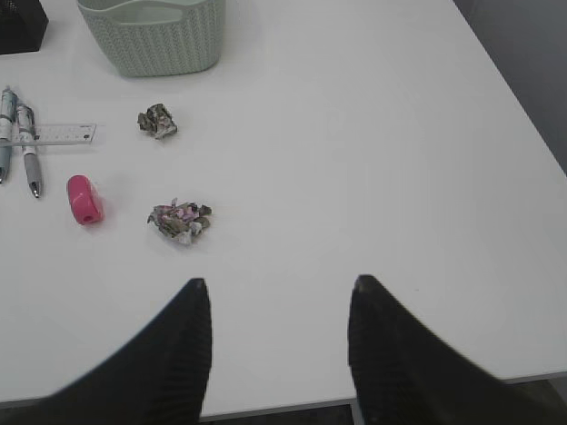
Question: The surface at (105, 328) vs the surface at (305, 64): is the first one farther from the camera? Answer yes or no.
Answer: No.

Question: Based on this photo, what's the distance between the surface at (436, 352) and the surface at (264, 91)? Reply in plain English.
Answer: About 45.3 centimeters, straight-line.

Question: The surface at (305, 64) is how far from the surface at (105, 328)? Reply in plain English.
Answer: Looks like 35.9 centimeters.

